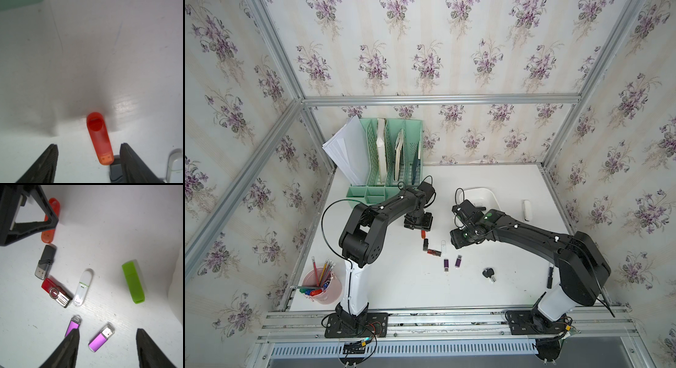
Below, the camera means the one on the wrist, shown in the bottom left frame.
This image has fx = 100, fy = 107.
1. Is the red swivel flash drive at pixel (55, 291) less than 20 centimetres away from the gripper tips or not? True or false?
True.
